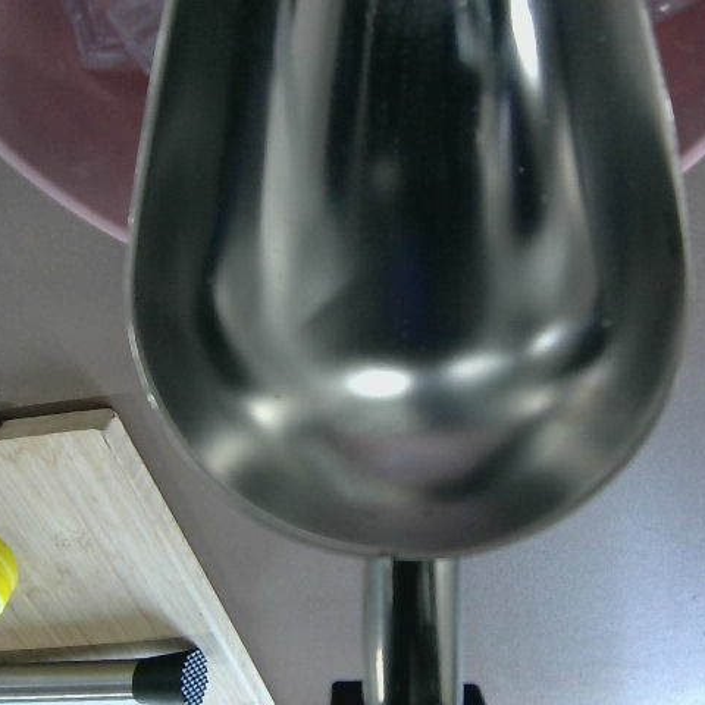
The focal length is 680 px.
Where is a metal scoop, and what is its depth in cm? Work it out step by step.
Position in the image: (404, 293)
Edge pixels: (134, 352), (677, 352)
Apparent span = 677 - 134 = 543 px
Physical span ≈ 11.0 cm
Distance = focal length × physical span / apparent span = 680 × 11.0 / 543 = 13.8 cm
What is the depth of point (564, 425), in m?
0.132
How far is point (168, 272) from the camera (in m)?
0.133
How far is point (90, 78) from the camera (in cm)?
18.5
